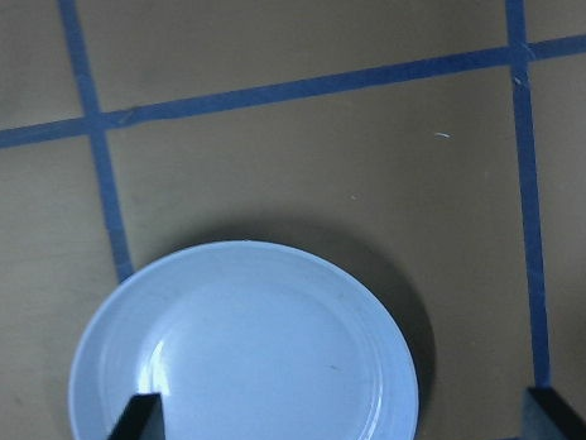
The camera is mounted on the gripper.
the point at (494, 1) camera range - 30.0 centimetres
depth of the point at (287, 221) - 33.0 centimetres
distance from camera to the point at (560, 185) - 32.2 centimetres
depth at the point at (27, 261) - 33.8 centimetres
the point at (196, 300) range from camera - 33.9 centimetres
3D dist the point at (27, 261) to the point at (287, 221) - 15.1 centimetres
